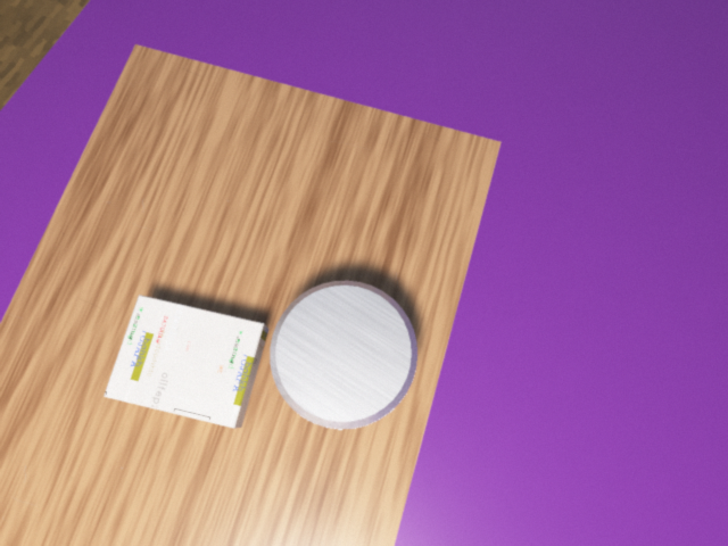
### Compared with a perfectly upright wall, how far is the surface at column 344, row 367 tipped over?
90 deg

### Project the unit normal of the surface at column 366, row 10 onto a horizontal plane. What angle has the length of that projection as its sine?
0 deg

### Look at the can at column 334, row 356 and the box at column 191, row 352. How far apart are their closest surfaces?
0.01 meters

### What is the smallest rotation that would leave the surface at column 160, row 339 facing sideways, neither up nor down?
90 deg

